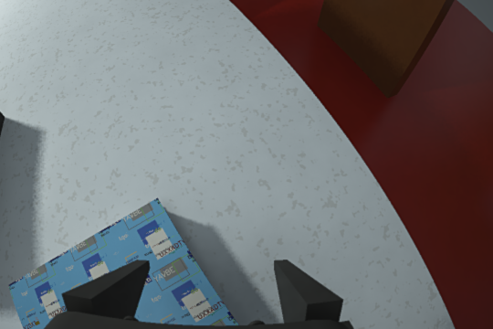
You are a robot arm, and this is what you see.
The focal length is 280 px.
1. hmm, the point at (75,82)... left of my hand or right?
Left.
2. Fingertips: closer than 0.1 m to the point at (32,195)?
no
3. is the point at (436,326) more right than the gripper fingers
yes
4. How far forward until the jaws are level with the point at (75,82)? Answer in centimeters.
Roughly 17.7 cm ahead of the tips.
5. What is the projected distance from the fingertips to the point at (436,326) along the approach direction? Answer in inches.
Close to 1.1 in.
